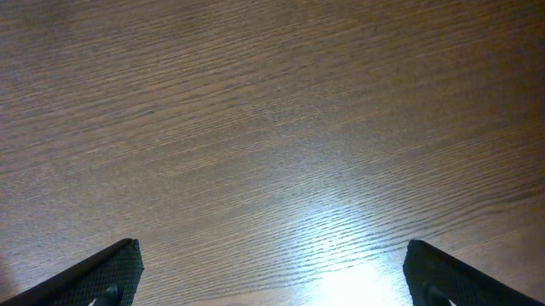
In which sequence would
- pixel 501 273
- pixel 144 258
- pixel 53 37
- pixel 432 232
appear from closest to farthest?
pixel 53 37 < pixel 144 258 < pixel 432 232 < pixel 501 273

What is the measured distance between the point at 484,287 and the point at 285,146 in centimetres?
16.5

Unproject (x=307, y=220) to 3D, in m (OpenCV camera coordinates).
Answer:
(0.032, 0.059, 0.237)

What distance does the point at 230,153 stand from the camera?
0.702 ft

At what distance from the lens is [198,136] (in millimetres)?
208

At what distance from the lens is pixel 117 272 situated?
0.081 meters

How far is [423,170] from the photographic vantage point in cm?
24.3

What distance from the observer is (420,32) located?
214 mm

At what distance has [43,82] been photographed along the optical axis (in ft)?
0.602

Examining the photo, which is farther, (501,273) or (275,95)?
(501,273)

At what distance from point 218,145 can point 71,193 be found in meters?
0.113

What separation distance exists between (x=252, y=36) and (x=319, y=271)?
0.681 ft

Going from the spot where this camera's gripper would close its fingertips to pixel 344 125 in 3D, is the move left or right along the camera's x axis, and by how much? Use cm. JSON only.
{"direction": "right", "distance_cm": 6.0}

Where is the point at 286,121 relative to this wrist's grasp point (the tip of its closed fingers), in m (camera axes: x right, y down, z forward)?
(0.013, -0.058, 0.120)

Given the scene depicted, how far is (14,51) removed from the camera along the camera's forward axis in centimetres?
17.7

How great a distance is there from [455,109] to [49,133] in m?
0.315

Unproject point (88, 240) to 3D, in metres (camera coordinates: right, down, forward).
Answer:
(-0.141, 0.069, 0.213)

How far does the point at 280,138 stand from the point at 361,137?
0.221ft

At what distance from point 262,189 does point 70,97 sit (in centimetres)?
15.3

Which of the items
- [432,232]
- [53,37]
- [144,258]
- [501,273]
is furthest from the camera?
[501,273]

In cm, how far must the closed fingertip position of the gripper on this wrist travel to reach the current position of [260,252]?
15.2

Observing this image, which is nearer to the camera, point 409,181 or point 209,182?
point 209,182

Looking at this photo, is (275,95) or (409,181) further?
(409,181)

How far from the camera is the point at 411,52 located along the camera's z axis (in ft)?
0.709

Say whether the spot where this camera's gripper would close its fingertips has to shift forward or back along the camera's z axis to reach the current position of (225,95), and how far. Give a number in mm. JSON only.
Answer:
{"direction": "forward", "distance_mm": 108}

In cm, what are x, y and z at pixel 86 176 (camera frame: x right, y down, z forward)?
(-13.5, 1.8, 20.2)

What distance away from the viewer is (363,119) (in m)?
0.223
